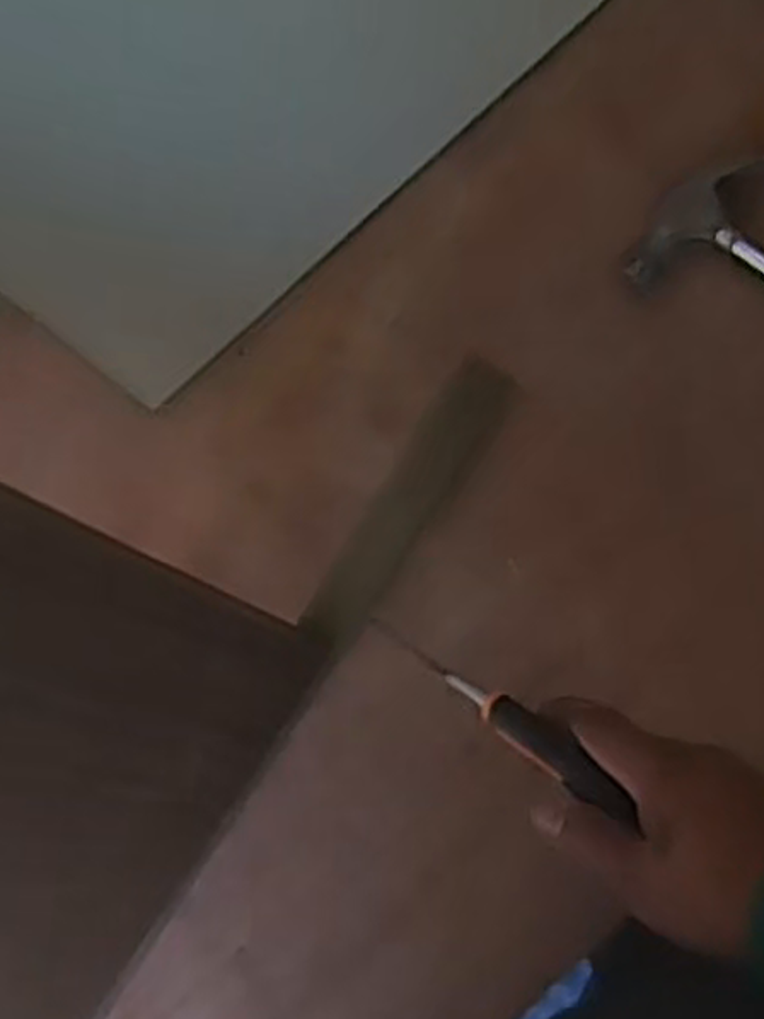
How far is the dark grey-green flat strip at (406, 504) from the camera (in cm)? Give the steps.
Endpoints: (499, 369), (318, 639)
True size ≈ 16.9 cm
Apparent size = √((499 - 318)² + (639 - 369)²) = 325 px
Focal length ≈ 1170 px
Depth = focal length · true size / apparent size = 1170 · 16.9 / 325 = 60.8 cm
